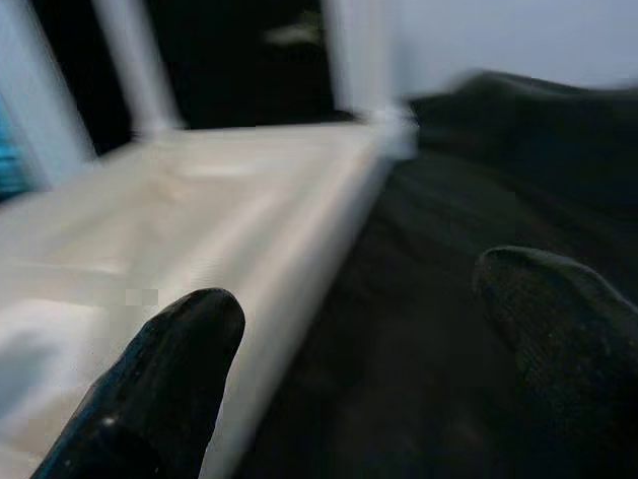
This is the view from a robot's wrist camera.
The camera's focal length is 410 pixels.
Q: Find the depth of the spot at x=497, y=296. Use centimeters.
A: 9.0 cm
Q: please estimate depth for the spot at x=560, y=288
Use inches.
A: 2.9 in
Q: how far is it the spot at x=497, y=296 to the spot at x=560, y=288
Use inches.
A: 0.7 in
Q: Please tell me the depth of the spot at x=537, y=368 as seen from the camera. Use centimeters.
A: 7.6 cm
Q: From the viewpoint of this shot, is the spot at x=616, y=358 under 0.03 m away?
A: no
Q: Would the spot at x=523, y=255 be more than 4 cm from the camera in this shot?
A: yes
